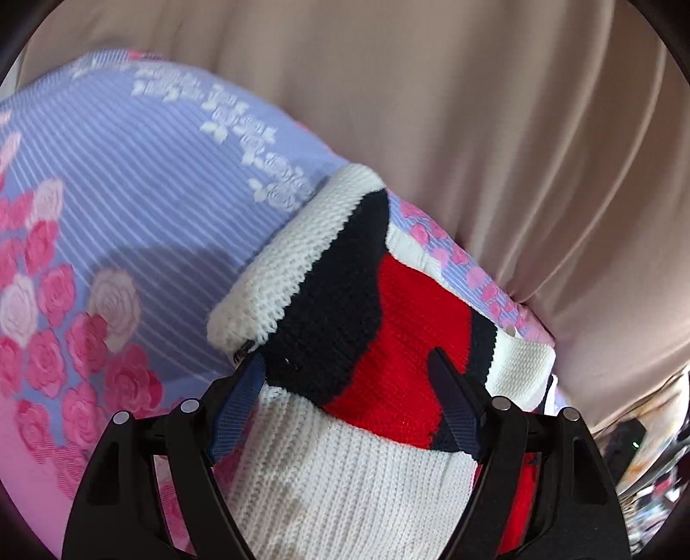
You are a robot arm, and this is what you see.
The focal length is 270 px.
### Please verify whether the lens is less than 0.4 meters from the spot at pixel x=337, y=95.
yep

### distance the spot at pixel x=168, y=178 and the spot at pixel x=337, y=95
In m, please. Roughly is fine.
0.20 meters

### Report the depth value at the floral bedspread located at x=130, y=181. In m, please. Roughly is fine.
0.10 meters

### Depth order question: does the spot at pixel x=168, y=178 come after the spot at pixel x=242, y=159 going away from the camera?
nope

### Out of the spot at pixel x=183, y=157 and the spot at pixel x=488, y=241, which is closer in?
the spot at pixel x=183, y=157

